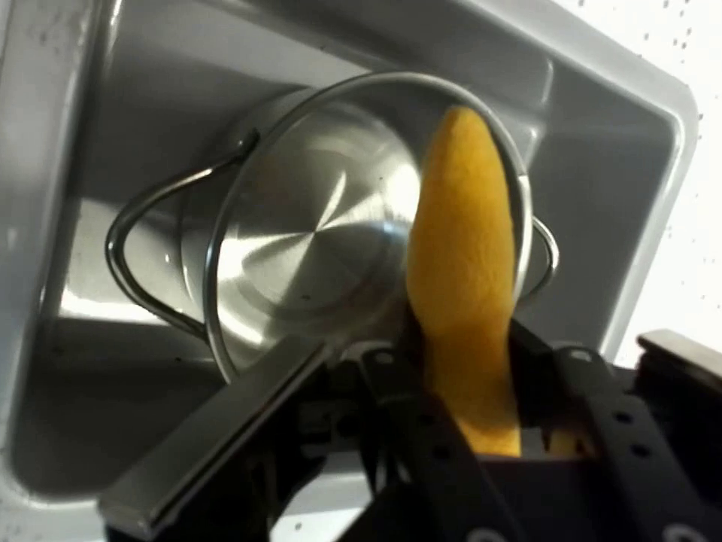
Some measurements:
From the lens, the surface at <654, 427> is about 0.096 metres away.
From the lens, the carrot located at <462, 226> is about 0.145 metres away.
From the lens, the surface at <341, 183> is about 0.241 metres away.
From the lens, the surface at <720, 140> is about 0.272 metres away.
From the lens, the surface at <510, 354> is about 0.146 metres away.
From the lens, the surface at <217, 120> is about 0.206 metres away.
